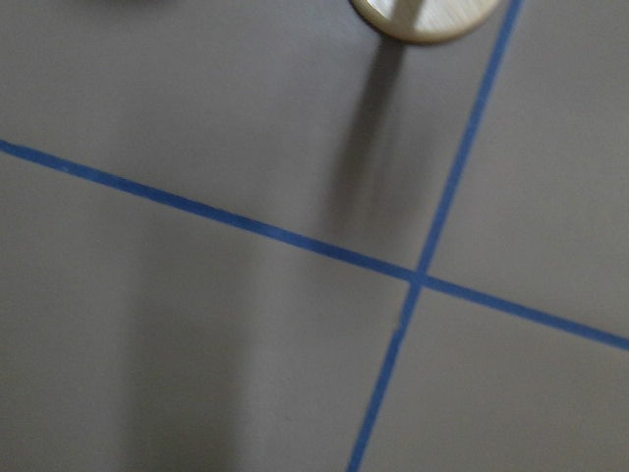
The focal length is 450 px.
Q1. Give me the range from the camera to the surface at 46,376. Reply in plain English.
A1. I'd estimate 0.351m.

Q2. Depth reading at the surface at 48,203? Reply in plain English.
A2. Roughly 0.348m from the viewpoint.

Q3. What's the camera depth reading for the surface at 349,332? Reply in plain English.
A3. I'd estimate 0.363m.

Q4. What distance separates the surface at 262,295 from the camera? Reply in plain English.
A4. Somewhere near 0.358m.

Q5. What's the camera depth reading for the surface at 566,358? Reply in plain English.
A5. Looks like 0.372m.

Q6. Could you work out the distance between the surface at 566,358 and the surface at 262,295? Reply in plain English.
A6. That's roughly 0.253m.

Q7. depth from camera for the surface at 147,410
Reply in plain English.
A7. 0.357m or so.

